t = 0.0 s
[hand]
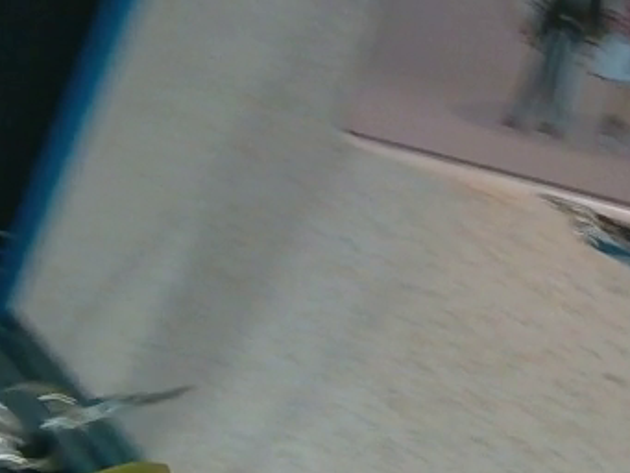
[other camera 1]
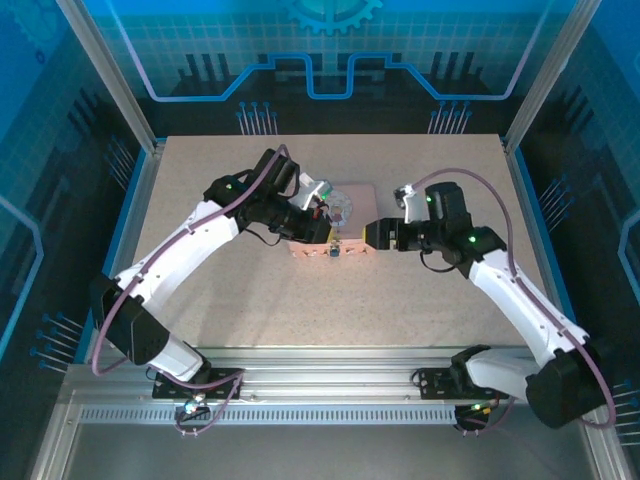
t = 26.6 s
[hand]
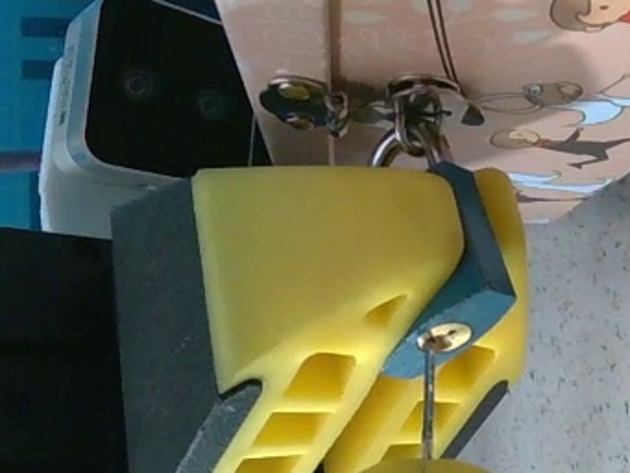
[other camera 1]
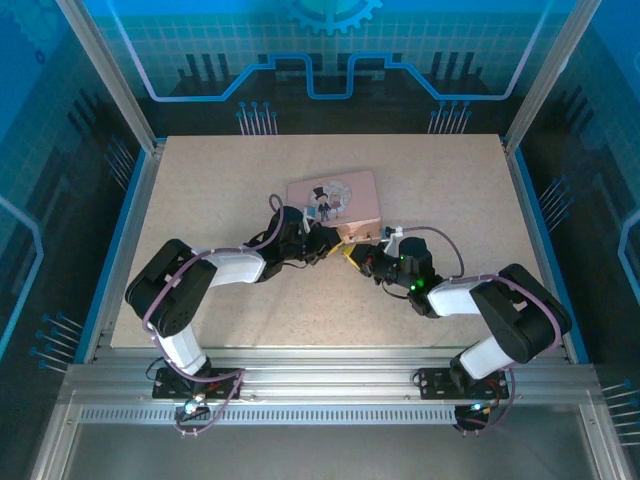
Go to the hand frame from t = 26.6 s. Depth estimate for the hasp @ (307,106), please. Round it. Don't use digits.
Twelve centimetres
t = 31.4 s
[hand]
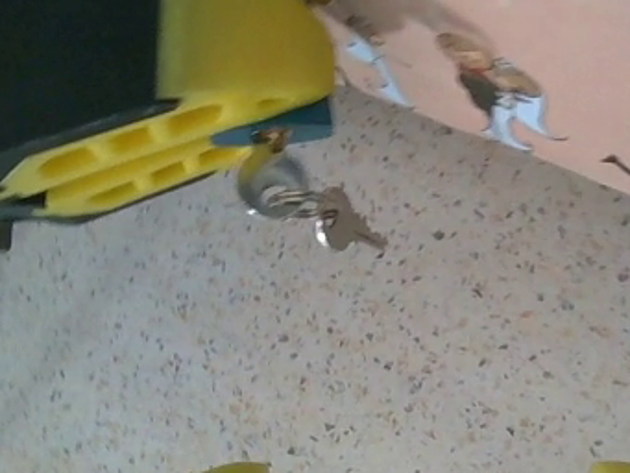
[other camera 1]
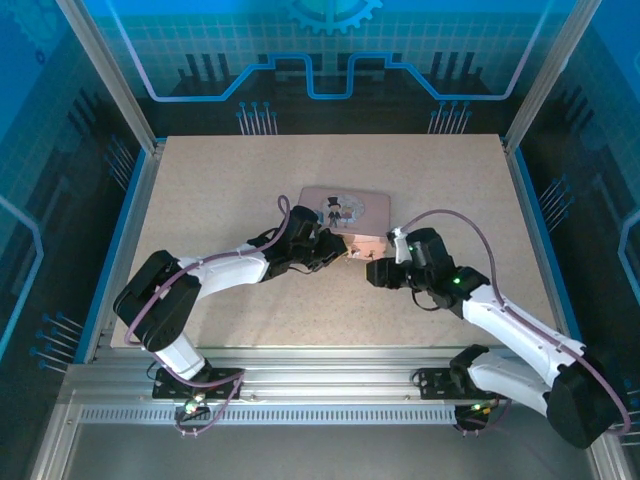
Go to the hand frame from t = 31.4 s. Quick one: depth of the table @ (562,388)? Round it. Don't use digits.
Twenty centimetres
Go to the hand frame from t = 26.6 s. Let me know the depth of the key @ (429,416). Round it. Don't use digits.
Eleven centimetres
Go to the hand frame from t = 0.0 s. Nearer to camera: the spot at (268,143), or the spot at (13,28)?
The spot at (268,143)
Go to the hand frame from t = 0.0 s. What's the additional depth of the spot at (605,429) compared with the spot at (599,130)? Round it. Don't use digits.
Six centimetres
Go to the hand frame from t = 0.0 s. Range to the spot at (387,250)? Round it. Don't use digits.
Forty centimetres
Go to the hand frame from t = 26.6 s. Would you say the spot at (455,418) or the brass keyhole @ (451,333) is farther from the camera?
The spot at (455,418)
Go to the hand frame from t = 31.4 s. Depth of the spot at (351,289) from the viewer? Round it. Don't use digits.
Twenty-six centimetres
